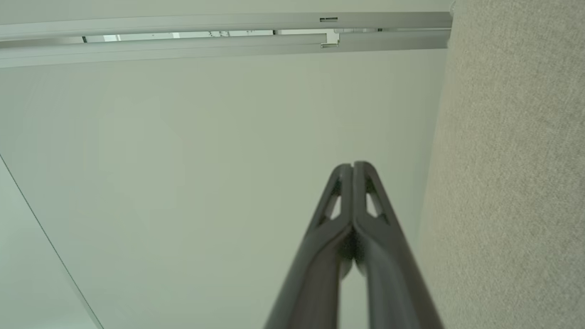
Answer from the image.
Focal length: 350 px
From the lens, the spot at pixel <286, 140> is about 76.0 cm away.
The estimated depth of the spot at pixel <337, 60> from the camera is 65.9 cm.
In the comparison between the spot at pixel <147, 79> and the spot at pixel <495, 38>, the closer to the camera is the spot at pixel <495, 38>.
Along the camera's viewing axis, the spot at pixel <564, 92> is 16.0 cm out.
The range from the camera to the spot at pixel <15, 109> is 78.5 cm.
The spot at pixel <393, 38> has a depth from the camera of 62.5 cm.
